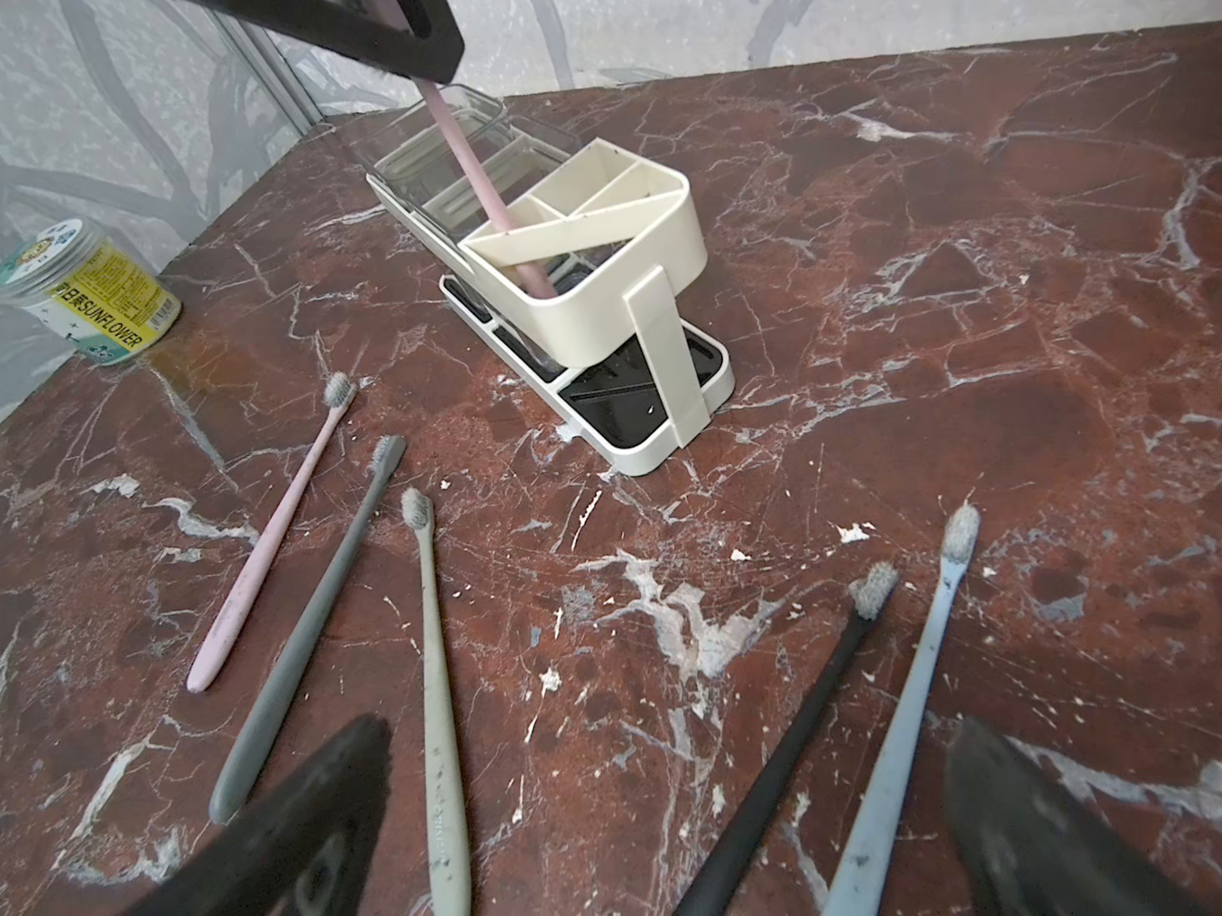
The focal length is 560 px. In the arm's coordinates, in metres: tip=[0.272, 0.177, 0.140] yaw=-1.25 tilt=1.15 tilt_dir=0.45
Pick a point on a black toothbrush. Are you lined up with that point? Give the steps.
Black toothbrush: at (788, 739)
Going straight down, the gripper lands at: (763, 822)
Error right in the image ≈ 0.011 m
Error up in the image ≈ 0.024 m
Image right, in the arm's axes = (cos(yaw), sin(yaw)) = (cos(-1.25), sin(-1.25)) = (0.315, -0.949)
Image up, in the arm's axes = (-sin(yaw), cos(yaw)) = (0.949, 0.315)
Move = error right × image right + error up × image up = 0.011 × (0.315, -0.949) + 0.024 × (0.949, 0.315) = (0.026, -0.003) m
Target = tip + move = (0.272, 0.177) + (0.026, -0.003) = (0.298, 0.174) m
Length of the move = √(0.026² + (-0.003)²) = 0.026 m
Lined up (within 0.02 m)? 0.026 ≥ 0.02, so no
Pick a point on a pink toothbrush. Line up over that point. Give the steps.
Pink toothbrush: at (478, 175)
Going straight down, the gripper lands at: (763, 822)
Error right in the image ≈ -0.075 m
Error up in the image ≈ 0.188 m
Image right, in the arm's axes = (cos(yaw), sin(yaw)) = (cos(-1.25), sin(-1.25)) = (0.315, -0.949)
Image up, in the arm's axes = (-sin(yaw), cos(yaw)) = (0.949, 0.315)
Move = error right × image right + error up × image up = -0.075 × (0.315, -0.949) + 0.188 × (0.949, 0.315) = (0.155, 0.130) m
Target = tip + move = (0.272, 0.177) + (0.155, 0.130) = (0.427, 0.307) m
Length of the move = √(0.155² + 0.130²) = 0.202 m
Lined up before moving (within 0.02 m)? 0.202 ≥ 0.02, so no
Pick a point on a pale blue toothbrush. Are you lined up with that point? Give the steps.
Pale blue toothbrush: at (911, 694)
Going straight down, the gripper lands at: (763, 822)
Error right in the image ≈ 0.056 m
Error up in the image ≈ 0.035 m
Image right, in the arm's axes = (cos(yaw), sin(yaw)) = (cos(-1.25), sin(-1.25)) = (0.315, -0.949)
Image up, in the arm's axes = (-sin(yaw), cos(yaw)) = (0.949, 0.315)
Move = error right × image right + error up × image up = 0.056 × (0.315, -0.949) + 0.035 × (0.949, 0.315) = (0.051, -0.042) m
Target = tip + move = (0.272, 0.177) + (0.051, -0.042) = (0.323, 0.135) m
Length of the move = √(0.051² + (-0.042)²) = 0.066 m
Lined up (within 0.02 m)? 0.066 ≥ 0.02, so no
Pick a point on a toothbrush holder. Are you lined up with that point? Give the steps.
Toothbrush holder: at (659, 237)
Going straight down, the gripper lands at: (763, 822)
Error right in the image ≈ -0.010 m
Error up in the image ≈ 0.167 m
Image right, in the arm's axes = (cos(yaw), sin(yaw)) = (cos(-1.25), sin(-1.25)) = (0.315, -0.949)
Image up, in the arm's axes = (-sin(yaw), cos(yaw)) = (0.949, 0.315)
Move = error right × image right + error up × image up = -0.010 × (0.315, -0.949) + 0.167 × (0.949, 0.315) = (0.155, 0.062) m
Target = tip + move = (0.272, 0.177) + (0.155, 0.062) = (0.427, 0.239) m
Length of the move = √(0.155² + 0.062²) = 0.167 m
Lined up (within 0.02 m)? 0.167 ≥ 0.02, so no
